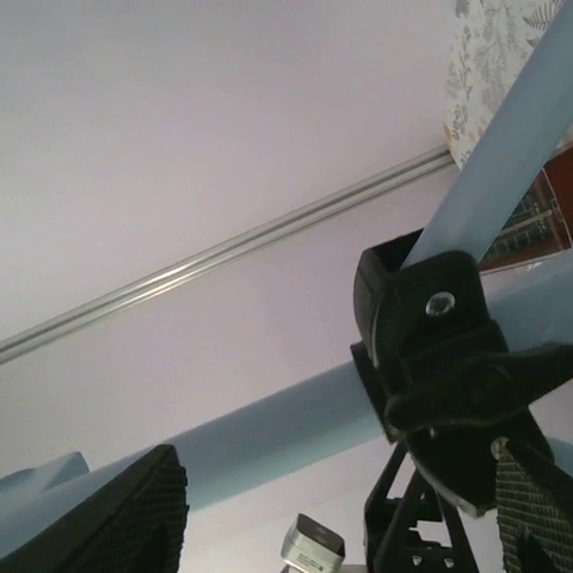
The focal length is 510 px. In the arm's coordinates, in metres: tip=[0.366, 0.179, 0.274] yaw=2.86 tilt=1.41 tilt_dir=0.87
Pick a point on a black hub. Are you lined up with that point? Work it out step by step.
Black hub: at (436, 359)
Going straight down, the gripper lands at: (496, 414)
Gap right in the image: about -0.012 m
Gap up in the image: about -0.011 m, after correcting for the viewing angle (in raw pixels, the point is above the landing spot)
Image right, in the arm's axes = (cos(yaw), sin(yaw)) = (cos(2.86), sin(2.86)) = (-0.961, 0.278)
Image up, in the arm's axes = (-sin(yaw), cos(yaw)) = (-0.278, -0.961)
Move = gap right * image right + gap up * image up = -0.012 * (-0.961, 0.278) + (-0.011) * (-0.278, -0.961) = (0.015, 0.007) m
Goal = tip + move = (0.366, 0.179) + (0.015, 0.007) = (0.381, 0.186) m
Distance to move = sqrt(0.015^2 + 0.007^2) = 0.017 m
Lined up (within 0.02 m)? 0.017 < 0.02, so yes
